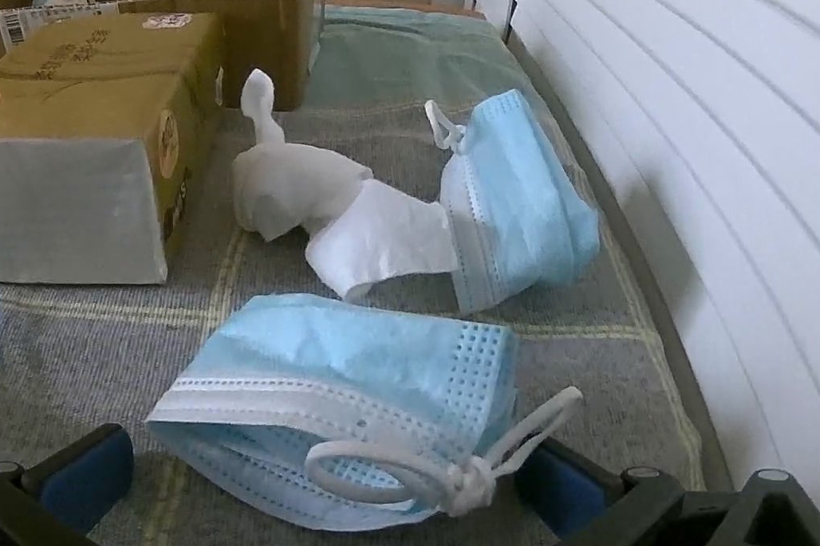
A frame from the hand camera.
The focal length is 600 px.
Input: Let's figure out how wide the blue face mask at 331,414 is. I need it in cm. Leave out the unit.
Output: 5.2
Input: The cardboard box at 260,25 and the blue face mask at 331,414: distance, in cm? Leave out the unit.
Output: 21.1
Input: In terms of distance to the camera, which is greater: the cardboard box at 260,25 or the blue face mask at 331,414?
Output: cardboard box
